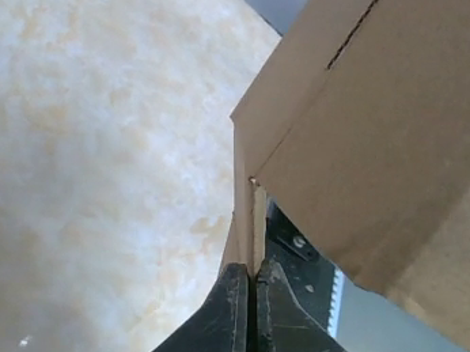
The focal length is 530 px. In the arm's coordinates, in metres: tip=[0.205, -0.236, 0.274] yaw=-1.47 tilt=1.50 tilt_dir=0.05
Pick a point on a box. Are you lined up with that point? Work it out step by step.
Box: at (459, 118)
Where the gripper would land if lowered vertically: (254, 275)
Gap right in the picture ~ -0.005 m (as if seen from straight overhead; perspective puts the point's pixel right of the landing spot)
Gap up in the picture ~ 0.004 m
Picture right, in the arm's axes = (cos(yaw), sin(yaw)) = (cos(-1.47), sin(-1.47)) = (0.101, -0.995)
Picture up, in the arm's axes = (-sin(yaw), cos(yaw)) = (0.995, 0.101)
Move = gap right * picture right + gap up * picture up = -0.005 * (0.101, -0.995) + 0.004 * (0.995, 0.101) = (0.003, 0.005) m
Target = tip + move = (0.205, -0.236) + (0.003, 0.005) = (0.208, -0.231) m
Length of the move = sqrt(0.003**2 + 0.005**2) = 0.006 m
Lined up (within 0.02 m)? 0.006 < 0.02, so yes
